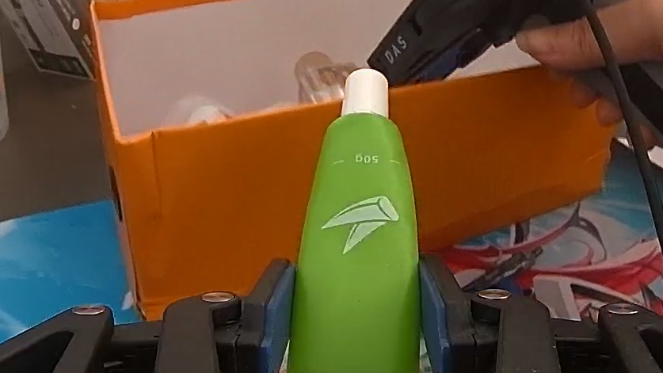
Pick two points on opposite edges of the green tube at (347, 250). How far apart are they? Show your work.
Actual size ≈ 2.7 cm
Opposite edges: (300, 250), (417, 251)
Size in pixels = √((417 − 300)² + (251 − 250)²) = 117 px
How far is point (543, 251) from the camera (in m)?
0.317
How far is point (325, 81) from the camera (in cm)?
36.8
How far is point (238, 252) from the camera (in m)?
0.250
